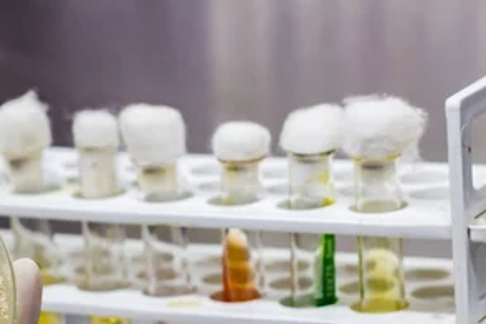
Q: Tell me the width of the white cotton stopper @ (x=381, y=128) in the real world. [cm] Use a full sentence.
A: A grasp on the white cotton stopper @ (x=381, y=128) requires a jaw opening of about 3.4 centimetres.
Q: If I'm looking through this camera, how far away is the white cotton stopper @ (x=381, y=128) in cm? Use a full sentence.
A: The camera sees the white cotton stopper @ (x=381, y=128) at a depth of 99.8 centimetres.
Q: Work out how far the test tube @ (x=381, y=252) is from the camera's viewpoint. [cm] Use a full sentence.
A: The camera's distance to the test tube @ (x=381, y=252) comes out to 103.7 centimetres.
